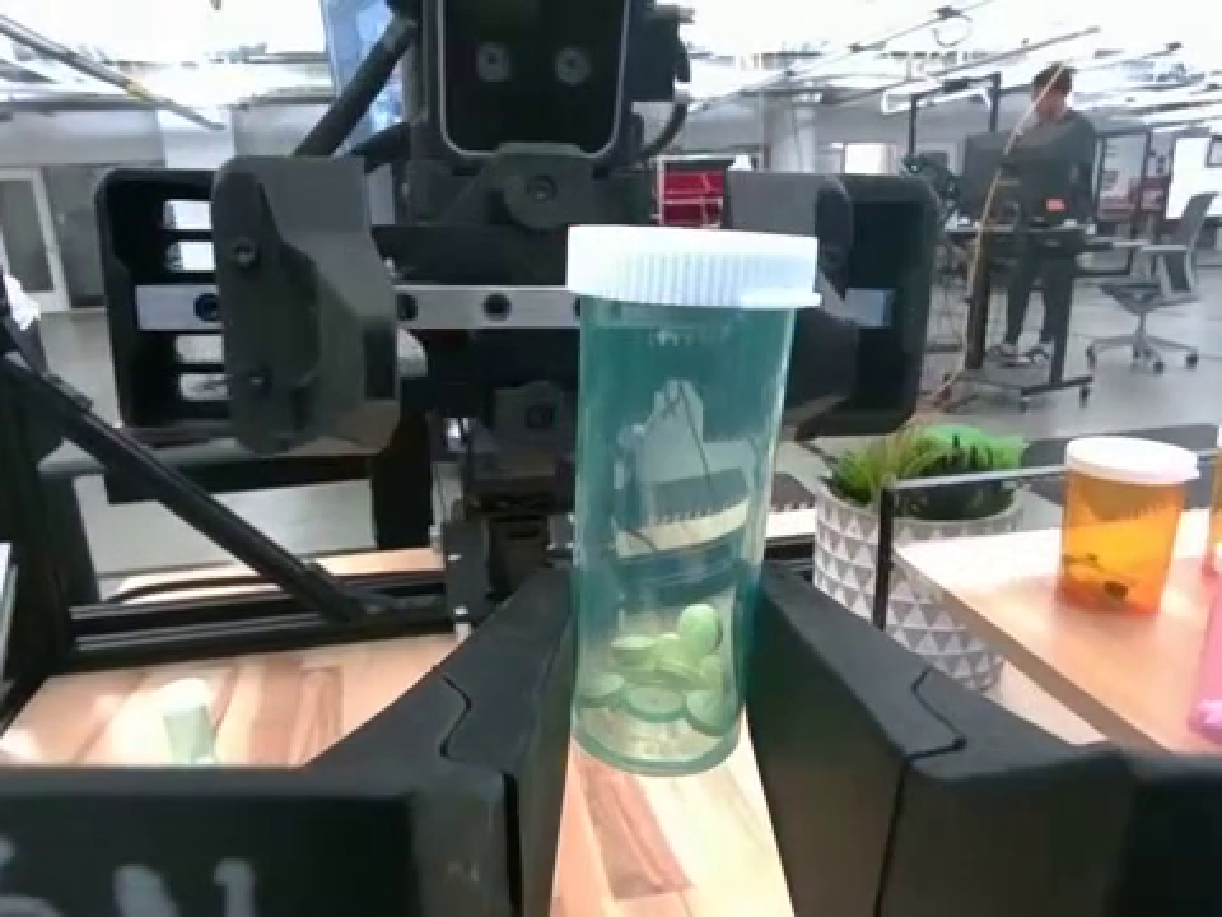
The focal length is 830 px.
width of the green-teal medicine bottle?
=> 2.2 centimeters.
The green-teal medicine bottle is how far from the camera?
=> 9.2 centimeters.
